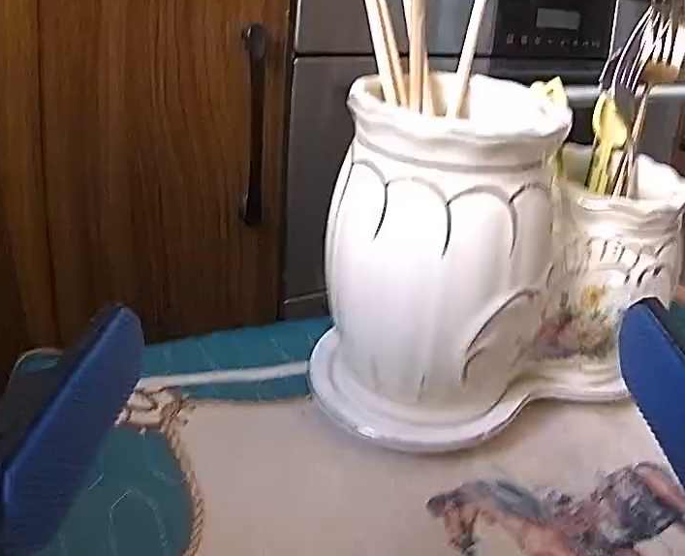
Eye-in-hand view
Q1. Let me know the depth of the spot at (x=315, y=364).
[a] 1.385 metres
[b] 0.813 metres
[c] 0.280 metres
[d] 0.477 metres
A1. [c] 0.280 metres

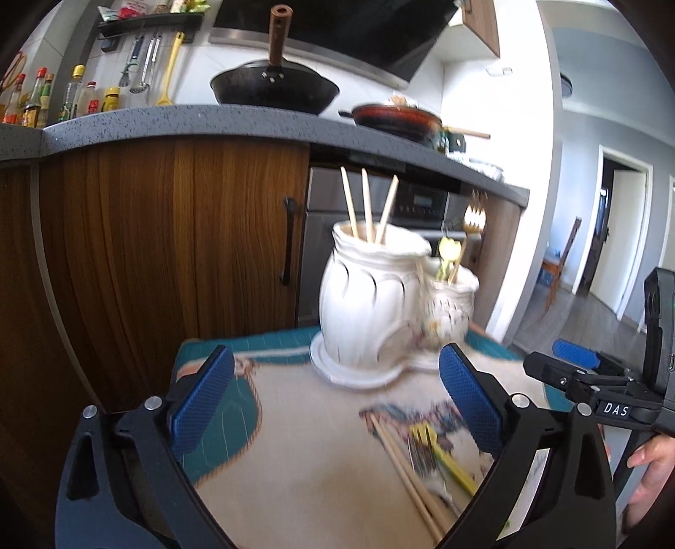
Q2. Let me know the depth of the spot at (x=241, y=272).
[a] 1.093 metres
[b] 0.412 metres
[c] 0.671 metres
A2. [b] 0.412 metres

